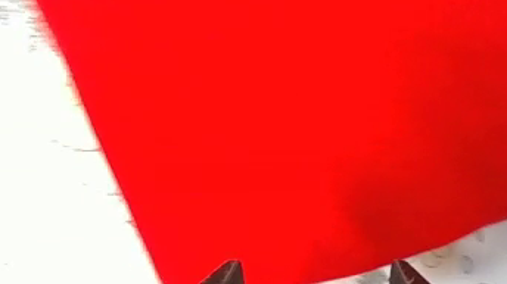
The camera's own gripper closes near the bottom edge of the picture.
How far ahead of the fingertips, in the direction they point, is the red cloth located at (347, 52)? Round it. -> Looks like 8 cm.
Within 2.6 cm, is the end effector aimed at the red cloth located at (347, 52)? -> Yes
